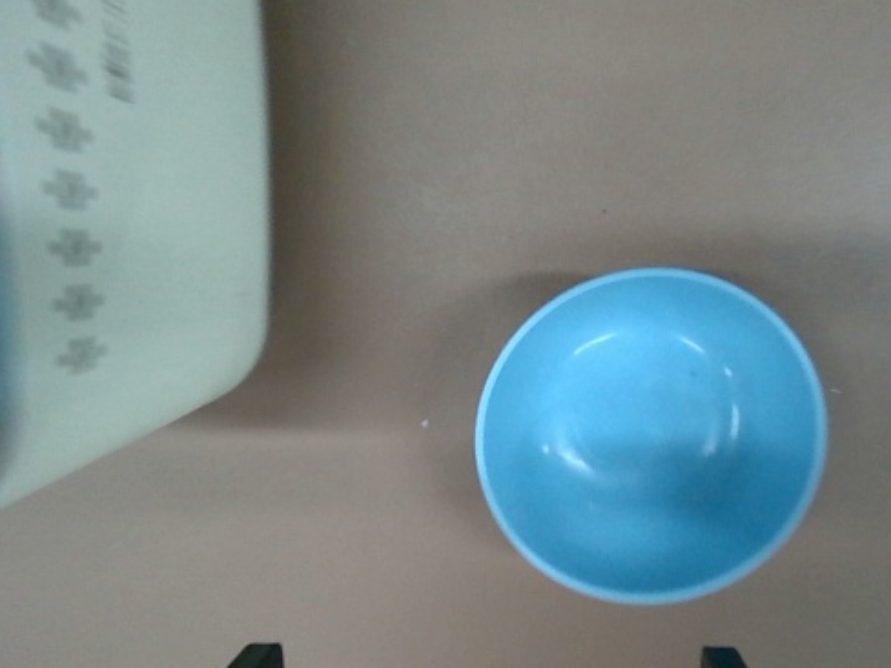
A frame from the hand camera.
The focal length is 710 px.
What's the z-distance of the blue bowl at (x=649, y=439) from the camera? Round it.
32 centimetres
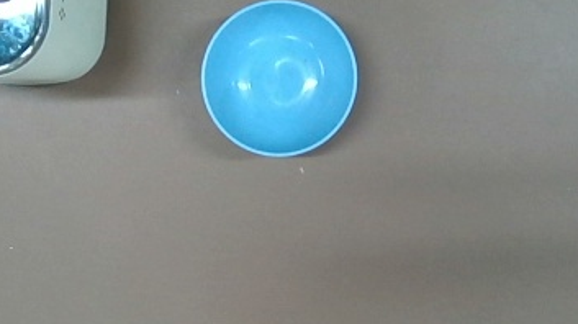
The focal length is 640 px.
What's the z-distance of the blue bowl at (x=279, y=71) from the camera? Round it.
59 centimetres
